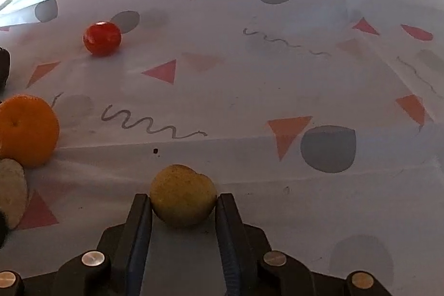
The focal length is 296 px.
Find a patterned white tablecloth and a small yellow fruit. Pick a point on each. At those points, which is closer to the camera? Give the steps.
Patterned white tablecloth: at (333, 87), depth ≈ 16.6 cm
Small yellow fruit: at (183, 195), depth ≈ 11.1 cm
Depths: 11.1 < 16.6
Closer to the camera: small yellow fruit
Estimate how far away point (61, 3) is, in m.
0.273
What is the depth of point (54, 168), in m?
0.149
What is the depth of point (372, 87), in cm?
16.2
